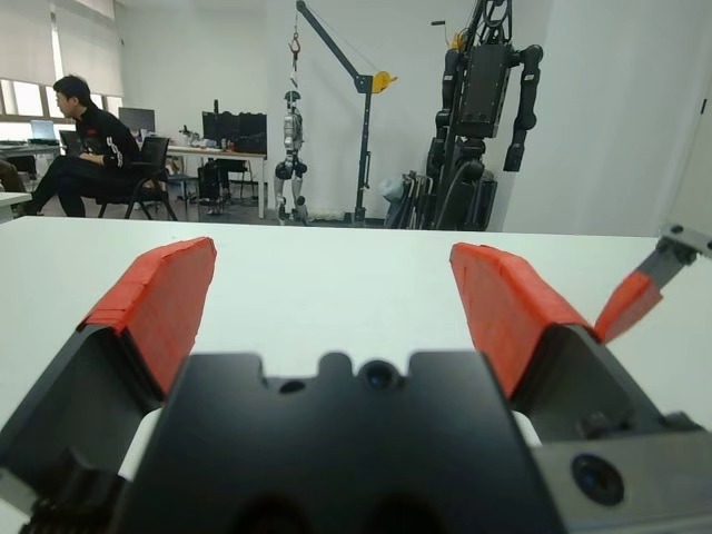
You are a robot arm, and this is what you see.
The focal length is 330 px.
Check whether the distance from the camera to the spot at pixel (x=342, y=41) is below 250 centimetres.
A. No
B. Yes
A
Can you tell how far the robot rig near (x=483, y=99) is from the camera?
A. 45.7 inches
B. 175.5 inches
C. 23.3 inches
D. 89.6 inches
D
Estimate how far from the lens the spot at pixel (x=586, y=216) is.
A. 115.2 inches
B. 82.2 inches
A
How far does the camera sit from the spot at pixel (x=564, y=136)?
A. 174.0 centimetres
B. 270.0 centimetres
B
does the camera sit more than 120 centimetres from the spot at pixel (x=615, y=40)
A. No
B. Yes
B
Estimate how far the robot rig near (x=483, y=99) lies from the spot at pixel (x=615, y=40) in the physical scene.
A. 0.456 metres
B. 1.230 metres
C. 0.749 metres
B
